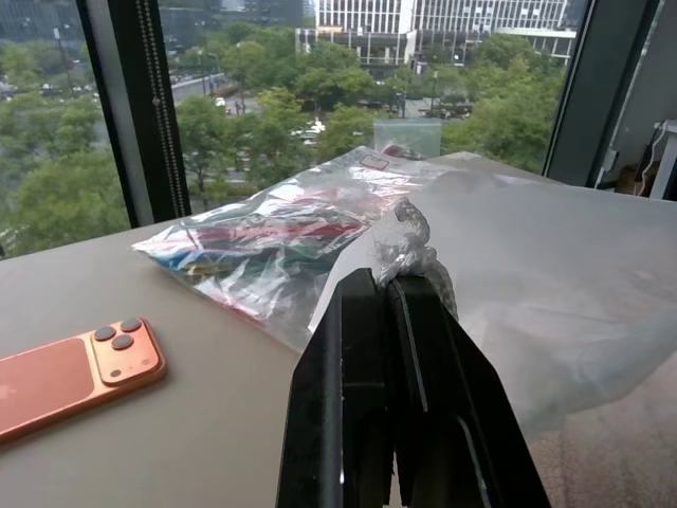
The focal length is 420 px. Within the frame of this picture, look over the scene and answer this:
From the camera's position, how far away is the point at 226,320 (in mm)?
346

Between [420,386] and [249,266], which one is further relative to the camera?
[249,266]

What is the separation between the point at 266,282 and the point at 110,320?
0.424 feet

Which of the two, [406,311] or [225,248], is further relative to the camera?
[225,248]

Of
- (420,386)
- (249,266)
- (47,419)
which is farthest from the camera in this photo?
(249,266)

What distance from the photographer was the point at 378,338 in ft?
0.222

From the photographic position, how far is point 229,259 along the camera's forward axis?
0.380m

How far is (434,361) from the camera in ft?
0.207

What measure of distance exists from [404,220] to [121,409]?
246 millimetres

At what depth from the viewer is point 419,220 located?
0.107 meters

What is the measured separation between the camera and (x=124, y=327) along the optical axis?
316mm

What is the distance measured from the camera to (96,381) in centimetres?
26.9

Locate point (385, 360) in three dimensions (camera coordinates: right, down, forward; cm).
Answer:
(0.7, 1.7, 6.6)

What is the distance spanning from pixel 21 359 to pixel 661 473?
38.9 centimetres

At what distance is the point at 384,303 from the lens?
8.0cm

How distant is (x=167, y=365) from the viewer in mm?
292

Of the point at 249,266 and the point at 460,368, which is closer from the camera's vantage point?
the point at 460,368

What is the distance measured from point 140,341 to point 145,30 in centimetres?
86.8

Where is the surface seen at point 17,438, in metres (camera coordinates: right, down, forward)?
(-0.187, 0.106, 0.236)

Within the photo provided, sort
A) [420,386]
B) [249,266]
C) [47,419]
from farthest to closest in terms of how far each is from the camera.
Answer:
1. [249,266]
2. [47,419]
3. [420,386]

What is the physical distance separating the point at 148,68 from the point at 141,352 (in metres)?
0.871

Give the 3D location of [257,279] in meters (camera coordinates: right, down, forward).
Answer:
(-0.072, 0.022, 0.359)

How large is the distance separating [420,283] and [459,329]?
1.4cm
